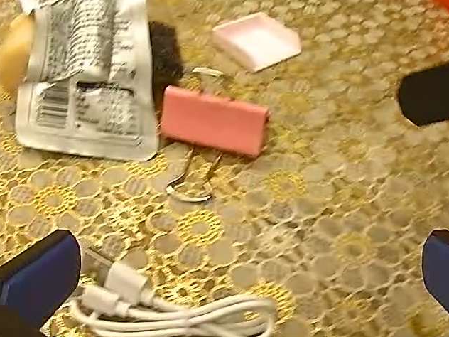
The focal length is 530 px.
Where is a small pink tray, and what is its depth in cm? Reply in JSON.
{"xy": [258, 41], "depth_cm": 33.9}
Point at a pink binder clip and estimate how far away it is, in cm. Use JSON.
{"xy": [212, 121], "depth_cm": 25.2}
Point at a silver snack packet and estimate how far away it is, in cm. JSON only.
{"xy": [84, 57], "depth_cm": 23.8}
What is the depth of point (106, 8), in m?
0.254
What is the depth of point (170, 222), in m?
0.222
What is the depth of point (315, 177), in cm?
25.4
